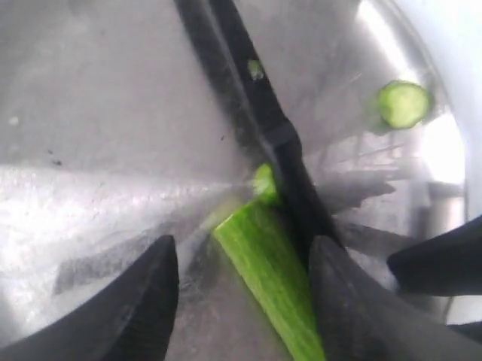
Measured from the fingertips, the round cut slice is 0.145 m away.
